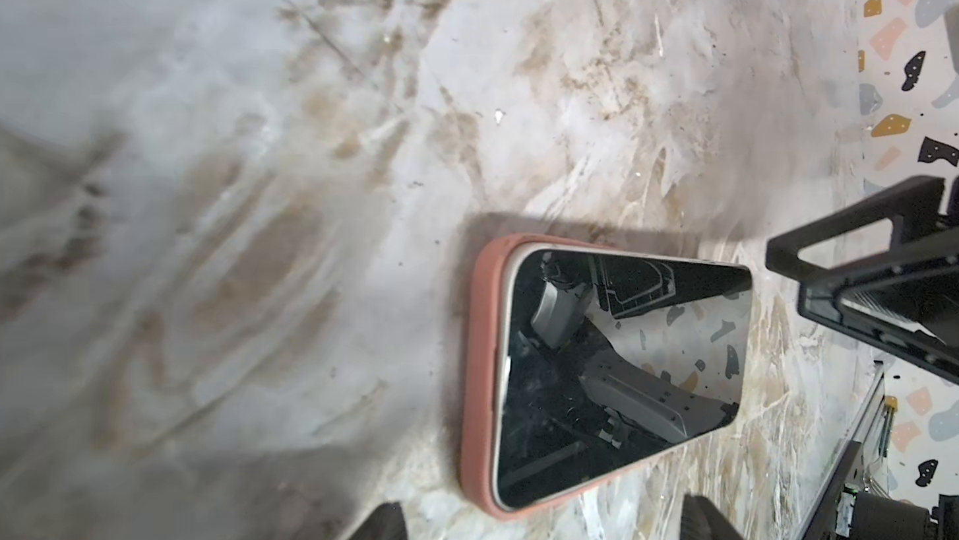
Prompt: In which direction and by how much should the end effector translate sideways to align with the pink phone case near (490, 266) (cm)?
Response: 1.4 cm left

Prompt: How far does the hand need to go straight ahead to be even with the pink phone case near (490, 266) (cm)?
Response: 4.8 cm

